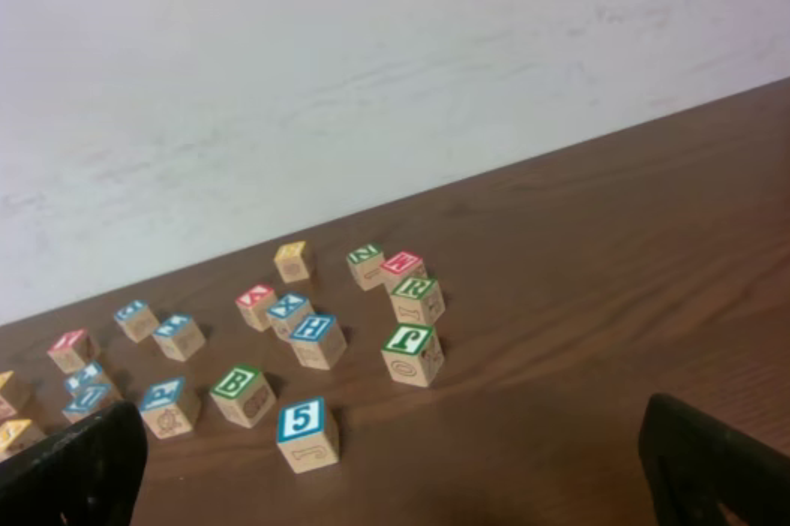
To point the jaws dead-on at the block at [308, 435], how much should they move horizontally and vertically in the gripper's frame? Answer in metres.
0.047 m left and 0.140 m down

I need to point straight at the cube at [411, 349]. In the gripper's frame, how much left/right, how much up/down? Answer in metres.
0.016 m right and 0.114 m down

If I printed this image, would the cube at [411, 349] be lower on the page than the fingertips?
no

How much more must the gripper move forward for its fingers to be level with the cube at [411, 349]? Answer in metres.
0.201 m

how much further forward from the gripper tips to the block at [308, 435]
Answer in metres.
0.149 m

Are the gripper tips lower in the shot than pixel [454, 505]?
no

